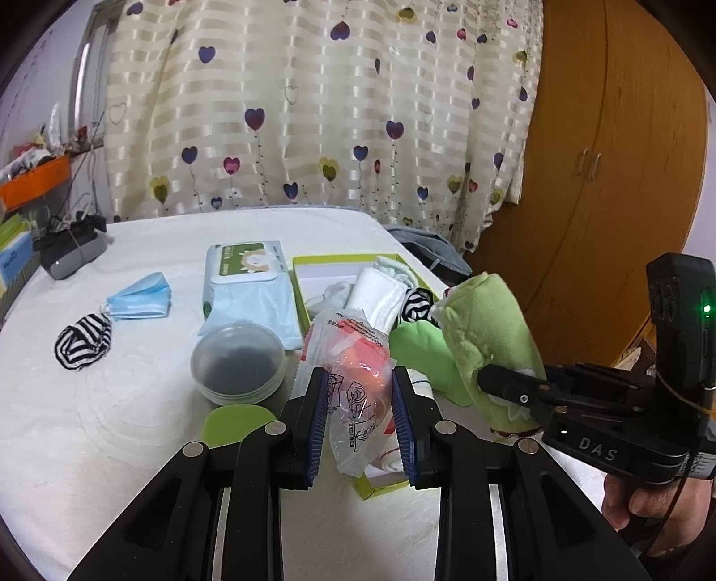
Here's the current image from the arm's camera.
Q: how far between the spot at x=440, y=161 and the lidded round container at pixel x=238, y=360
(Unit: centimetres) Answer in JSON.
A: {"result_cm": 90.9}
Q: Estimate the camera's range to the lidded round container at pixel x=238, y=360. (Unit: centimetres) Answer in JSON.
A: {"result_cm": 17.7}
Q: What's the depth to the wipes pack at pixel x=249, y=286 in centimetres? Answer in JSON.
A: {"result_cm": 22.6}
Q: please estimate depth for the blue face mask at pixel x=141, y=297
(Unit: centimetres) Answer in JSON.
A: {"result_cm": 24.1}
